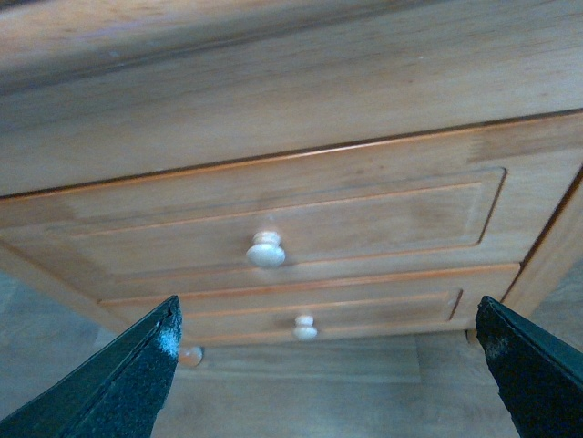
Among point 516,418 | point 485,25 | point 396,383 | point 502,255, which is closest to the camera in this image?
point 516,418

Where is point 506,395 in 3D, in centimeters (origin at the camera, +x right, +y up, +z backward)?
(5.2, -4.2, -8.7)

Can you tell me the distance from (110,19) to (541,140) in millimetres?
191

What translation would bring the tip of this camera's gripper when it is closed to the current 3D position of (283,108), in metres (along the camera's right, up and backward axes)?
(-0.012, 0.073, -0.058)

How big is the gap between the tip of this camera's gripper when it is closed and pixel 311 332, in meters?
0.27

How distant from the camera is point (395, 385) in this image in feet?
1.56

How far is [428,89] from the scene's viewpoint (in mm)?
150

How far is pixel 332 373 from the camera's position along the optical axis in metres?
0.50

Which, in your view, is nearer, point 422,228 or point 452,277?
point 422,228

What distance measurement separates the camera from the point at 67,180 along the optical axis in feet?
0.66

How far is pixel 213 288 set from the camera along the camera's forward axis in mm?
312

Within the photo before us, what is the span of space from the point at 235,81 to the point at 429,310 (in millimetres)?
293

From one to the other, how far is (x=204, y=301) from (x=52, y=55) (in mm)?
245

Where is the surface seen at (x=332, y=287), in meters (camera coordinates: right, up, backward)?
(0.034, -0.054, -0.307)

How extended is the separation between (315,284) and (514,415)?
0.719 feet

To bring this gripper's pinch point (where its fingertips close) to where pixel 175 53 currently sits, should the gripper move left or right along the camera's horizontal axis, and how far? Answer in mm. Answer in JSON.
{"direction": "left", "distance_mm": 52}

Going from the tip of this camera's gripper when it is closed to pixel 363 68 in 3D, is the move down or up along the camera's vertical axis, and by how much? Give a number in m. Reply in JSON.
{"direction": "up", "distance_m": 0.083}

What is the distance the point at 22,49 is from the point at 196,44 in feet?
0.20

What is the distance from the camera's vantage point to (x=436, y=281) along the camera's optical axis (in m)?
0.30

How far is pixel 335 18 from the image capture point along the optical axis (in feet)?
0.41

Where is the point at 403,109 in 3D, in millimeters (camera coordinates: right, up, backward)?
(48, 50, -158)

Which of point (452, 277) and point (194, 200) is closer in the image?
point (194, 200)

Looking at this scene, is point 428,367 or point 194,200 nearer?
point 194,200

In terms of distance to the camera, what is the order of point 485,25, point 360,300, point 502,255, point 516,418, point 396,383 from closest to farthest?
point 516,418 → point 485,25 → point 502,255 → point 360,300 → point 396,383

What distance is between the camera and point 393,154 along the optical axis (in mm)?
183

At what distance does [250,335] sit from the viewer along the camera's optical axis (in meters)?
0.42

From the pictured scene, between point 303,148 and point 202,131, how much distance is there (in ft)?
0.16
